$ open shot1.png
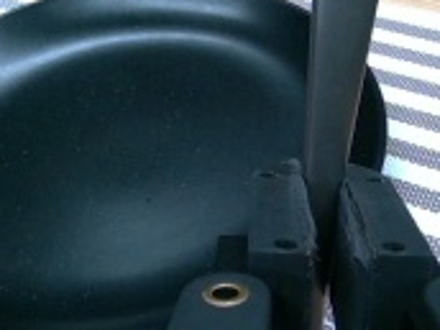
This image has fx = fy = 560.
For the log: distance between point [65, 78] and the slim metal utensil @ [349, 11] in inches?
8.7 inches
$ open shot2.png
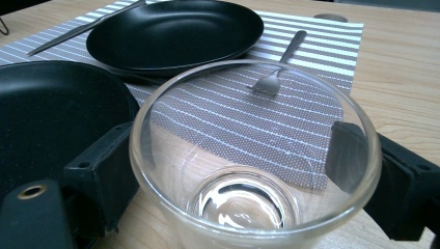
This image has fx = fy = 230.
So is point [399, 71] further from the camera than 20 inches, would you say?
no
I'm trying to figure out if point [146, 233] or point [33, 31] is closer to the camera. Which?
point [146, 233]
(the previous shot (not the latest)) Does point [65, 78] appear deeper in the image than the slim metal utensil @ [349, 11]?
yes
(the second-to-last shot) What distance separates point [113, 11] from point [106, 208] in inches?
4.8 inches
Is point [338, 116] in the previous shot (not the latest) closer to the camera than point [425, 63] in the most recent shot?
yes
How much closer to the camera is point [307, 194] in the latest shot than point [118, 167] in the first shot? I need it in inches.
4.3 inches
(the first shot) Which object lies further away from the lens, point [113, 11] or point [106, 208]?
point [113, 11]
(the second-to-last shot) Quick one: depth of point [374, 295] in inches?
3.0 inches
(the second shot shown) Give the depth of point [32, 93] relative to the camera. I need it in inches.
7.7 inches
